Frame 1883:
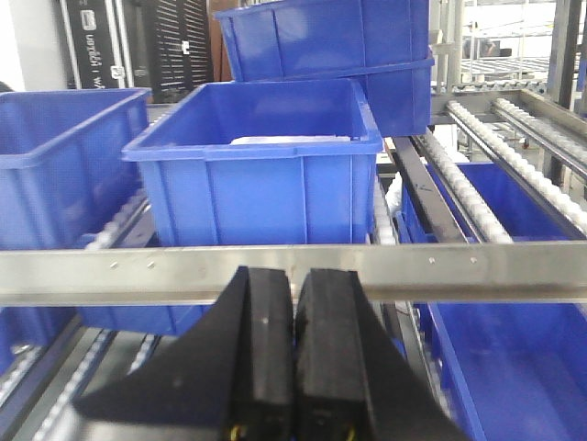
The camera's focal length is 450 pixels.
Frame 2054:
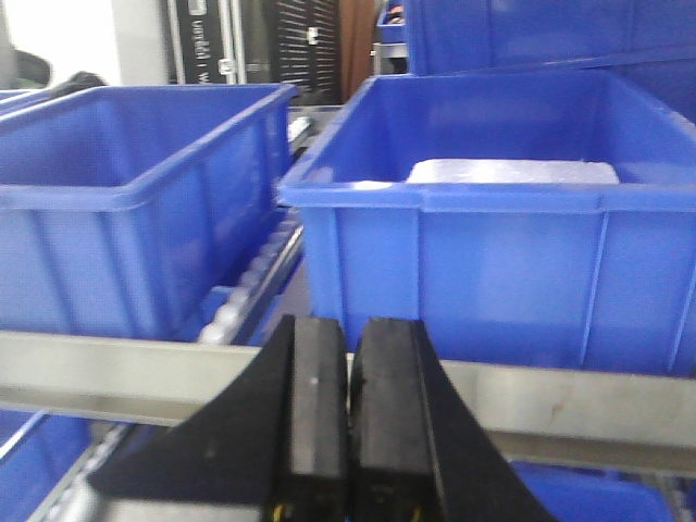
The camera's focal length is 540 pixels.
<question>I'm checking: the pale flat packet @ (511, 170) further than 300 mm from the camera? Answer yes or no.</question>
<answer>yes</answer>
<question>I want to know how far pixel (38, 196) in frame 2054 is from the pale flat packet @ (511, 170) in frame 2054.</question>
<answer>560 mm</answer>
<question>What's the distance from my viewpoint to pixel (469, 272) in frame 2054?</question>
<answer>446 mm</answer>
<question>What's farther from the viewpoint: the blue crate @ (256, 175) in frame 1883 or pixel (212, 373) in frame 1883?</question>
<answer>the blue crate @ (256, 175) in frame 1883</answer>
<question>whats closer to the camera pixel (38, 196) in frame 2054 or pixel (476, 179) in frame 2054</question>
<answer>pixel (38, 196) in frame 2054</answer>
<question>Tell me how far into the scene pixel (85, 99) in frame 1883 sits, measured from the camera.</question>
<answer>1037 mm</answer>
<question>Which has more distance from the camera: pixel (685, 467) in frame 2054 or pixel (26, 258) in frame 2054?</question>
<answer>pixel (26, 258) in frame 2054</answer>
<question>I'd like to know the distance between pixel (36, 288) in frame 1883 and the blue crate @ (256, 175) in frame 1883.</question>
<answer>355 mm</answer>
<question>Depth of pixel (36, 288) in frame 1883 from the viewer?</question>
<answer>653 mm</answer>
